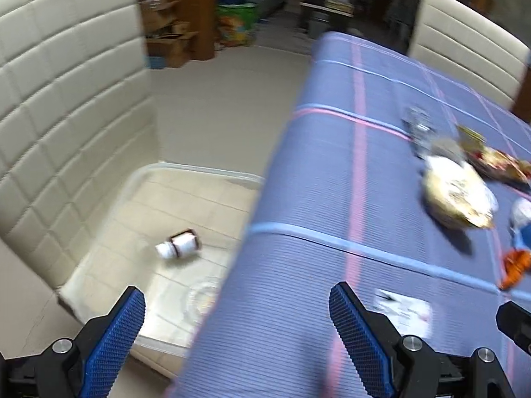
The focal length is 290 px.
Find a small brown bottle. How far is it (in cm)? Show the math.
Location: (179, 245)
Edges: (159, 256), (199, 239)
Size in pixels = √((199 - 159)² + (256 - 239)²) = 43 px
Physical size ≈ 7.4 cm
Depth = focal length × physical size / size in pixels = 290 × 7.4 / 43 = 49.9 cm
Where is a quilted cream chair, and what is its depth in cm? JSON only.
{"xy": [29, 92], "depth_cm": 27.5}
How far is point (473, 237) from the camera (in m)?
0.187
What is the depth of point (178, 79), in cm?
187.2
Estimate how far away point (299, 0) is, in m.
3.499
